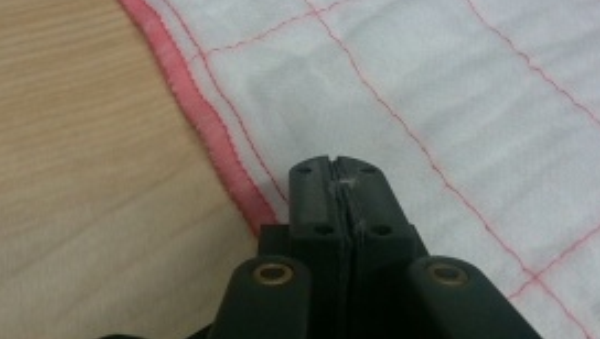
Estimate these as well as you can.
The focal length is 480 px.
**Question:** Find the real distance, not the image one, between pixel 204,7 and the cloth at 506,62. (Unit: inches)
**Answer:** 3.7 inches

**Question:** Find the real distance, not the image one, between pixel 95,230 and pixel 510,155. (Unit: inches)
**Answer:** 4.2 inches

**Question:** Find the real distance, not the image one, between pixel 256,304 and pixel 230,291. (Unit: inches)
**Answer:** 0.2 inches

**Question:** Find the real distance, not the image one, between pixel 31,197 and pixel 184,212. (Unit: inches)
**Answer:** 1.4 inches

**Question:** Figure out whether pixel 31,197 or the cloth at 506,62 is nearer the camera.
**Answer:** Pixel 31,197

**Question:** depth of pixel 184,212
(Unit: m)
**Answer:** 0.112 metres

